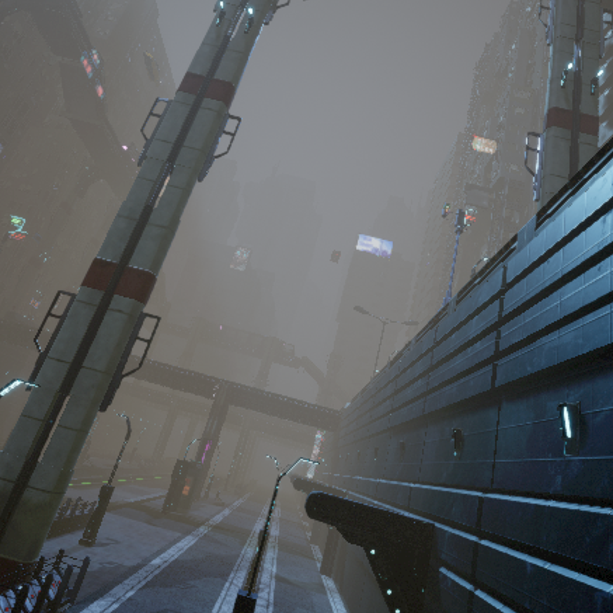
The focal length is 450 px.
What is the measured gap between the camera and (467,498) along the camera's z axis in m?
11.0

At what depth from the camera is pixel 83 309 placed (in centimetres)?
1503

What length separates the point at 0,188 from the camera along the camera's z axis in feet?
211

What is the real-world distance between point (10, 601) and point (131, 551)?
1073 centimetres

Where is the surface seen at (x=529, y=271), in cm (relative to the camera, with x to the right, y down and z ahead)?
(545, -87, 1086)

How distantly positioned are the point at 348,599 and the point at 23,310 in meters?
69.3

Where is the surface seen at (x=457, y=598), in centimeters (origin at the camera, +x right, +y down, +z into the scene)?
(339, 650, 1020)

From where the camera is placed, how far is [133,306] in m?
15.2

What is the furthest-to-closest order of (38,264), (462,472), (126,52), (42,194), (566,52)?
(126,52) > (42,194) > (38,264) > (566,52) > (462,472)

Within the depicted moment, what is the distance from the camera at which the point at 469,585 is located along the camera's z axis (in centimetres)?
994

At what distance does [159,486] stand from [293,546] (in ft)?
107

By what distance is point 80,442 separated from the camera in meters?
13.9

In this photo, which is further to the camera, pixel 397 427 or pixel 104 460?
pixel 104 460

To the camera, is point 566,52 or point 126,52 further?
point 126,52

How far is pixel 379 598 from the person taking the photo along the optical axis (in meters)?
17.2

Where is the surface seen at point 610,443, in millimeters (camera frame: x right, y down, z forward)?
(4631, 2081, 6832)

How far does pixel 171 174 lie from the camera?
1698 centimetres

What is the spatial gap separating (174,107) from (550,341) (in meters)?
16.2

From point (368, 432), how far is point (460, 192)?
2147 inches

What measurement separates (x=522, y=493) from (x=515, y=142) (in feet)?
178

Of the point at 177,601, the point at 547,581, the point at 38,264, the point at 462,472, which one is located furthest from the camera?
the point at 38,264

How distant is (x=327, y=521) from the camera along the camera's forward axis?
1262 cm
